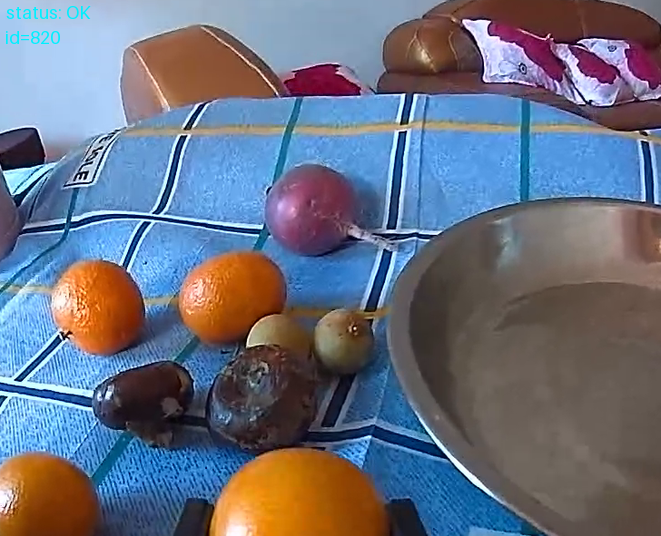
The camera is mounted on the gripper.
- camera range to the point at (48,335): 27.3 centimeters.
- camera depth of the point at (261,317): 23.6 centimeters.
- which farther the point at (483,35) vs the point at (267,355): The point at (483,35).
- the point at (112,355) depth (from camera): 25.3 centimeters.
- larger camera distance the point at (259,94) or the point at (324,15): The point at (324,15).
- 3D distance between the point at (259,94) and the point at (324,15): 143.2 centimeters.
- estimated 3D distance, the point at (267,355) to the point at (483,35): 244.2 centimeters.
